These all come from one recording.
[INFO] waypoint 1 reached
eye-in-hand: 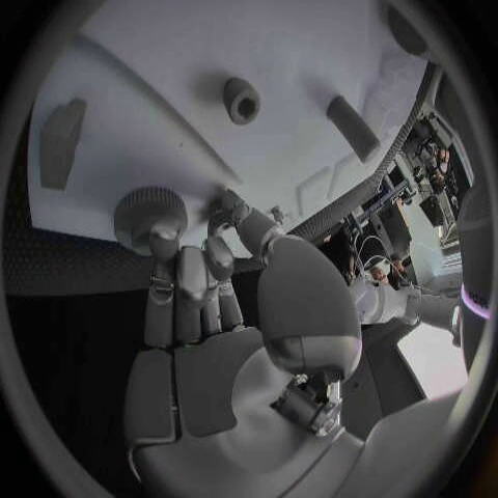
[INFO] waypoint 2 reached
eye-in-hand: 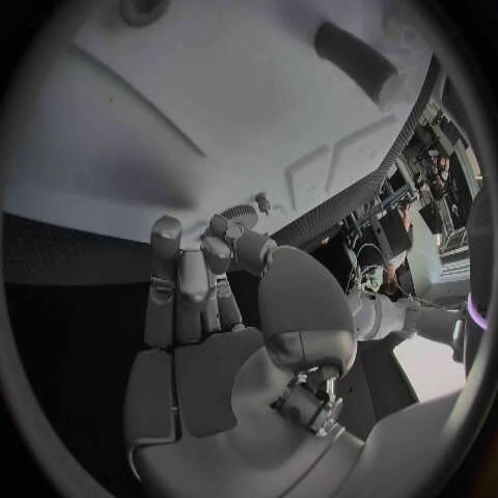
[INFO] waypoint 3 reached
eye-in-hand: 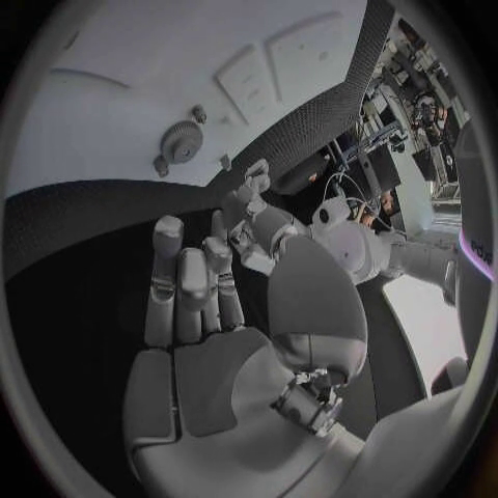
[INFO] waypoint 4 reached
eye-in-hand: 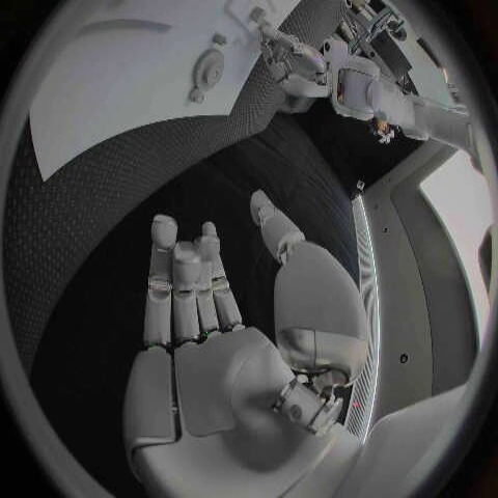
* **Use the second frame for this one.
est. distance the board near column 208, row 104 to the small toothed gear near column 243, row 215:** 10.6 cm
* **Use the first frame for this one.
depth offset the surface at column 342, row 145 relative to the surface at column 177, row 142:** 5.2 cm
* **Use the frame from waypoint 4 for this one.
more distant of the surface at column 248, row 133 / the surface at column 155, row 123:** the surface at column 248, row 133
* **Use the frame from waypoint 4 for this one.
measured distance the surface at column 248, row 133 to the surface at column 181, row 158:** 39.4 cm
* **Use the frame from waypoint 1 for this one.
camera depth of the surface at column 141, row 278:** 19.5 cm
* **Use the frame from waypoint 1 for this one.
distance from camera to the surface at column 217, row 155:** 8.6 cm
